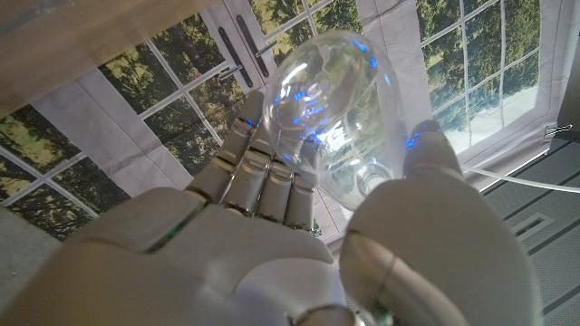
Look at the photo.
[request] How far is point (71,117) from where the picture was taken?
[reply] 0.438 metres
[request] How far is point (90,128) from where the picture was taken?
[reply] 0.454 metres
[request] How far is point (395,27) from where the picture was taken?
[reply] 0.525 metres
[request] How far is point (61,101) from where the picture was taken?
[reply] 0.424 metres
